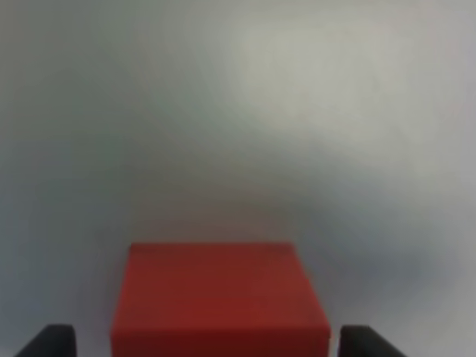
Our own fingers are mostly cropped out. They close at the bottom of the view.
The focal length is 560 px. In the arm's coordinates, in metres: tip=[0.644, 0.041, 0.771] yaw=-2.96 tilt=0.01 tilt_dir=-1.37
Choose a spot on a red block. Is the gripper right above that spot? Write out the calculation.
Red block: at (221, 331)
Spot straight below the gripper: (210, 345)
Offset right in the picture ≈ 0.001 m
Offset up in the picture ≈ 0.016 m
Picture right, in the arm's axes = (cos(yaw), sin(yaw)) = (cos(-2.96), sin(-2.96)) = (-0.984, -0.181)
Picture up, in the arm's axes = (-sin(yaw), cos(yaw)) = (0.181, -0.984)
Move = offset right × picture right + offset up × picture up = 0.001 × (-0.984, -0.181) + 0.016 × (0.181, -0.984) = (0.002, -0.016) m
Goal = tip + move = (0.644, 0.041) + (0.002, -0.016) = (0.646, 0.025) m
Length of the move = √(0.002² + (-0.016)²) = 0.016 m
Lined up (within 0.02 m)? 0.016 < 0.02, so yes
